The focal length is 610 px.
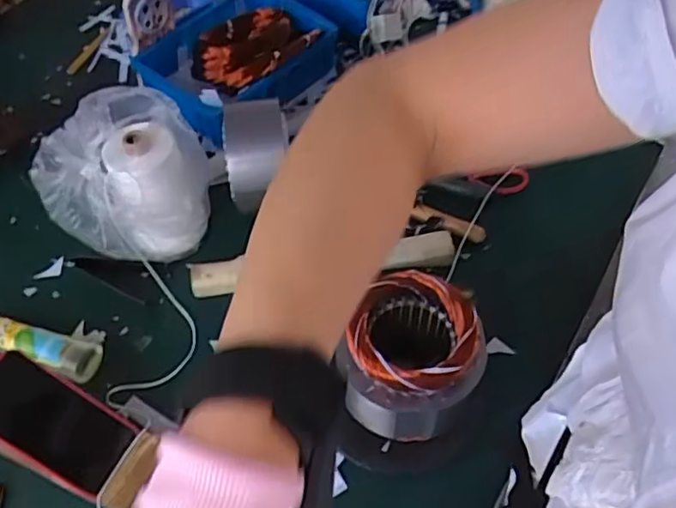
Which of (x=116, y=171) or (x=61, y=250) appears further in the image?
(x=61, y=250)

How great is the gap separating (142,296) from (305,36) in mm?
478

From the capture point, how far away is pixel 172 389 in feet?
2.278

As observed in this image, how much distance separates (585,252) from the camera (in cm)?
79.9

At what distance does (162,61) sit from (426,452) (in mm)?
681

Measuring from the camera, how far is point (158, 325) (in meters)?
0.760

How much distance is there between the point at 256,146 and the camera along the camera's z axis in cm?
78.9

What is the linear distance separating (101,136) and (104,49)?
39.3cm

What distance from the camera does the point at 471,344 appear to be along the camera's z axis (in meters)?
0.571

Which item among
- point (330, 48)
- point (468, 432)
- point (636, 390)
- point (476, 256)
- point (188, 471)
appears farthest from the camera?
point (330, 48)

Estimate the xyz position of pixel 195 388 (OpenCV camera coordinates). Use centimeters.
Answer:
(-16.5, 15.5, 70.3)

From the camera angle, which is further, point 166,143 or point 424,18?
point 424,18

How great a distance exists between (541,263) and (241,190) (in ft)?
1.287

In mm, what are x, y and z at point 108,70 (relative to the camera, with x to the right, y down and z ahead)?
(-377, -301, 1002)

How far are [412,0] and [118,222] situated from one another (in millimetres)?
656

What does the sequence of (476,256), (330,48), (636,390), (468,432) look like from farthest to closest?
1. (330,48)
2. (476,256)
3. (468,432)
4. (636,390)

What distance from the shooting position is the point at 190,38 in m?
0.974

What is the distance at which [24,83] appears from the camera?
99.6 cm

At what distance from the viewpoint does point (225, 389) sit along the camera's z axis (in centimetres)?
71.5

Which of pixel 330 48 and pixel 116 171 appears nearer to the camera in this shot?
pixel 116 171

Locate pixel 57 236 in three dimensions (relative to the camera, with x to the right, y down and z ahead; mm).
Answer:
(-372, -23, 811)

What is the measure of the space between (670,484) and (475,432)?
1.444ft

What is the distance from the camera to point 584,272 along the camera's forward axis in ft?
2.537
